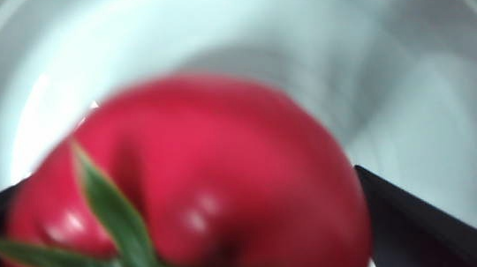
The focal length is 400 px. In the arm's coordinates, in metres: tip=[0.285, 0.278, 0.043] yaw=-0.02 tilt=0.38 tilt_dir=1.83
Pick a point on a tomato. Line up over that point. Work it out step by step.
Tomato: pixel (242, 189)
Spot straight below the gripper: (204, 179)
Error right in the picture: about 0.011 m
Error up in the picture: about 0.011 m (measured parallel to the ground, though from here the point appears below the landing spot)
Picture right, in the arm's axes = (cos(yaw), sin(yaw)) = (cos(-0.02), sin(-0.02)) = (1.000, -0.020)
Picture up, in the arm's axes = (-sin(yaw), cos(yaw)) = (0.020, 1.000)
Move = error right * picture right + error up * picture up = 0.011 * (1.000, -0.020) + 0.011 * (0.020, 1.000) = (0.011, 0.011) m
Goal = tip + move = (0.285, 0.278) + (0.011, 0.011) = (0.296, 0.289) m
Length of the move = sqrt(0.011^2 + 0.011^2) = 0.016 m
Lined up already (within 0.02 m)? 0.016 < 0.02, so yes
